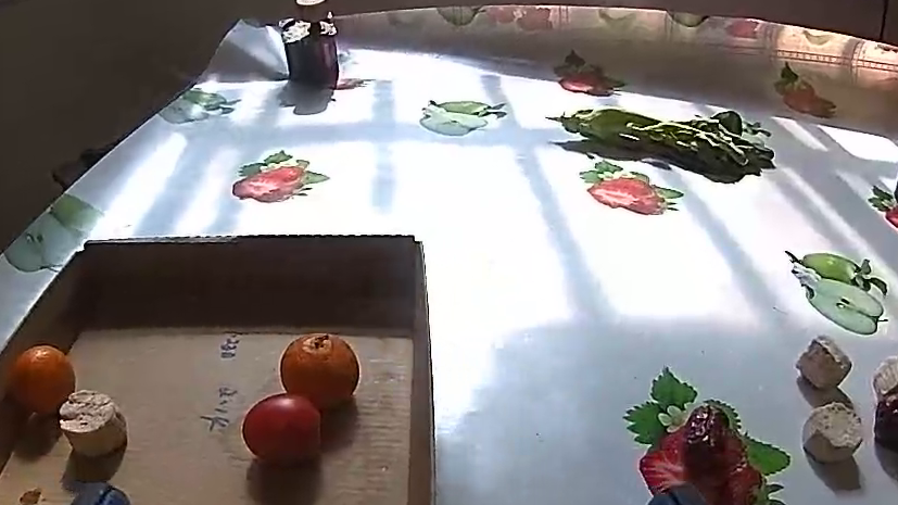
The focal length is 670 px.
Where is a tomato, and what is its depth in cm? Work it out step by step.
Location: (281, 429)
Edges: (242, 428), (320, 428)
Size in the image = 320 - 242 = 78 px
Actual size: about 3.2 cm
Distance = focal length * actual size / size in the image = 670 * 3.2 / 78 = 27.5 cm
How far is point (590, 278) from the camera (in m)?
0.38
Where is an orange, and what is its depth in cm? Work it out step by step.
Location: (317, 365)
Edges: (286, 349), (357, 386)
Size in the image = sqrt((357 - 286)^2 + (386 - 349)^2) = 80 px
Actual size: about 3.5 cm
Distance = focal length * actual size / size in the image = 670 * 3.5 / 80 = 29.3 cm
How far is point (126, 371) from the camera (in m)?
0.32
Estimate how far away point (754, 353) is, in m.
0.32
